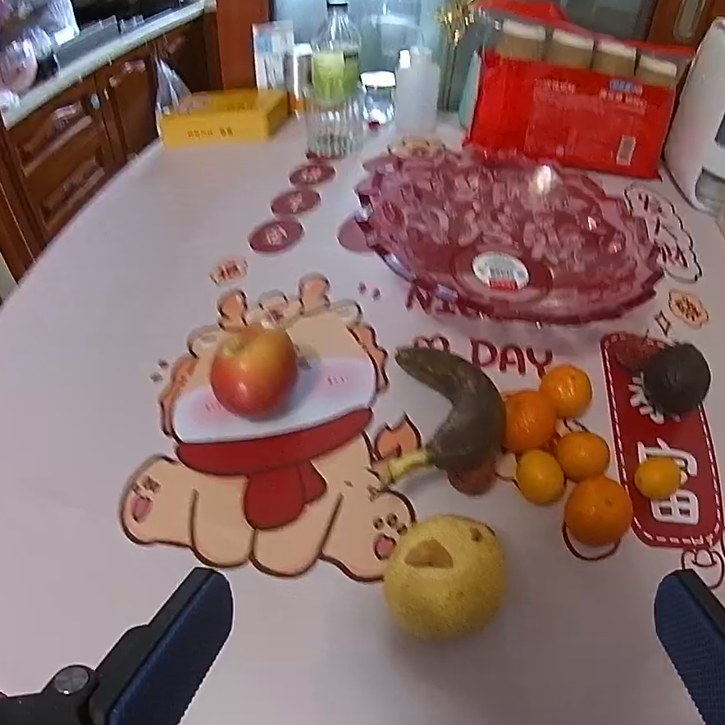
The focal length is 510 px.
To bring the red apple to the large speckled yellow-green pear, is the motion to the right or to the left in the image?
right
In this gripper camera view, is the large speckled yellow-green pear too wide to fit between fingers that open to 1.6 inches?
yep
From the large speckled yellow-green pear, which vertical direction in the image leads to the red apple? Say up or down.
up
